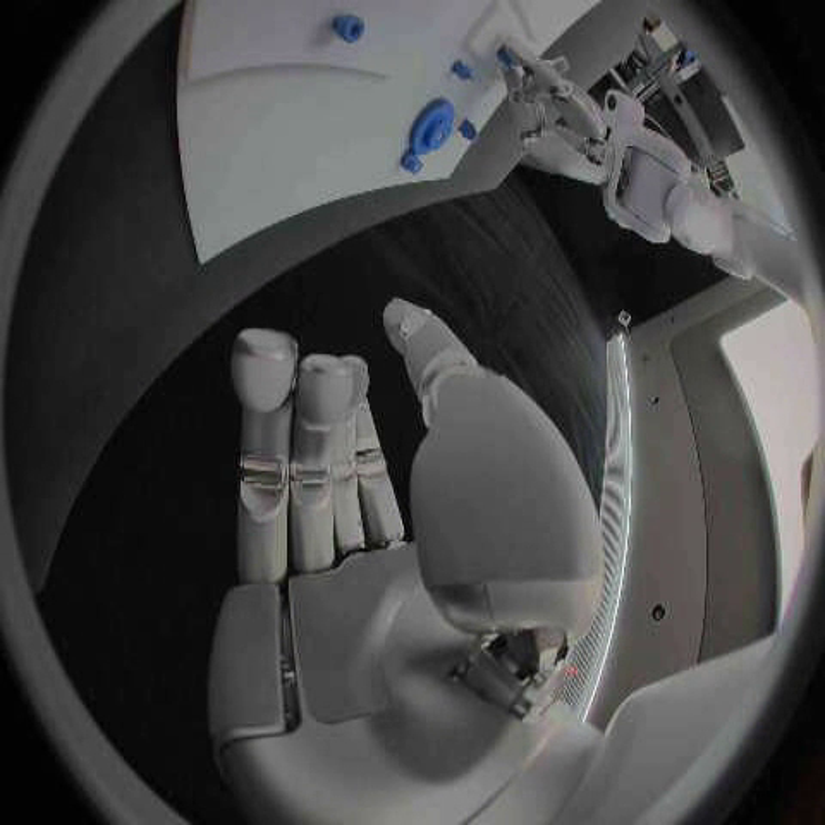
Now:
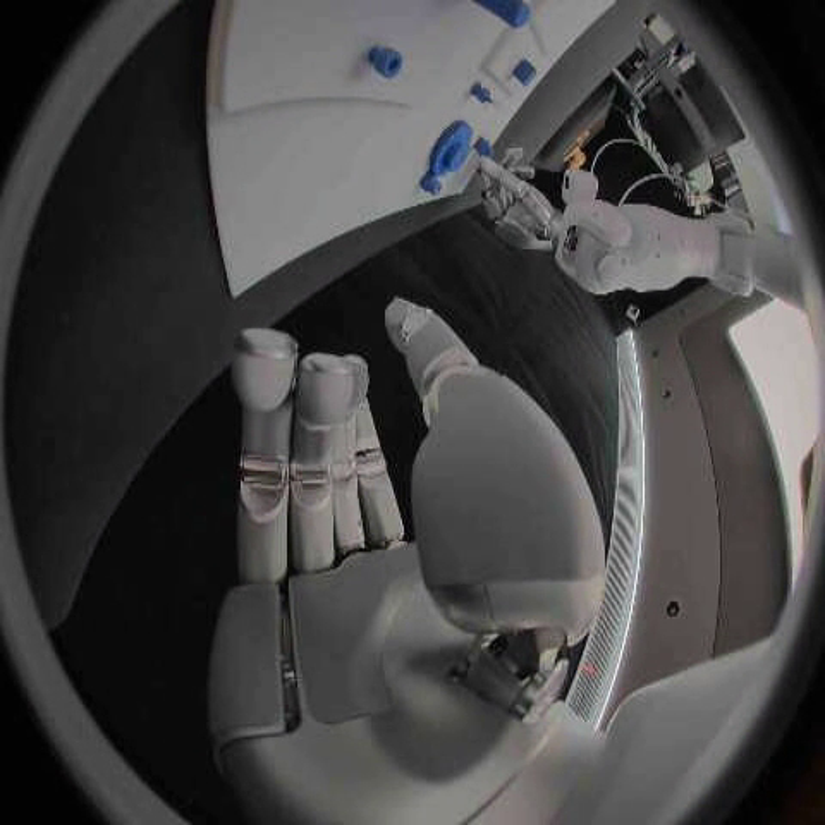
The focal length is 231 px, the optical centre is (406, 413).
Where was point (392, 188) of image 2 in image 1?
[369, 163]
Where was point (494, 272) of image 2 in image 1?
[484, 268]
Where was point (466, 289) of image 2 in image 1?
[455, 283]
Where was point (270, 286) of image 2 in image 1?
[241, 256]
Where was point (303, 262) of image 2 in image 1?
[275, 234]
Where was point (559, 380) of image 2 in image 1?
[547, 380]
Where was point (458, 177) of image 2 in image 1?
[440, 159]
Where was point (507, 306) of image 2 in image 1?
[497, 303]
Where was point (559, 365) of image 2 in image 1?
[547, 364]
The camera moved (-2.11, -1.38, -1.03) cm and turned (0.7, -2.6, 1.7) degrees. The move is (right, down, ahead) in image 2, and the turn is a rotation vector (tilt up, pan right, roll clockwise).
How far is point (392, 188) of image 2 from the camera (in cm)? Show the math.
In image 1: (369, 163)
Lens distortion: too large to triangulate
Depth: about 19.6 cm
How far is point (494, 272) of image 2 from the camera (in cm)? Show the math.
In image 1: (484, 268)
Lens distortion: too large to triangulate
Depth: about 110.1 cm
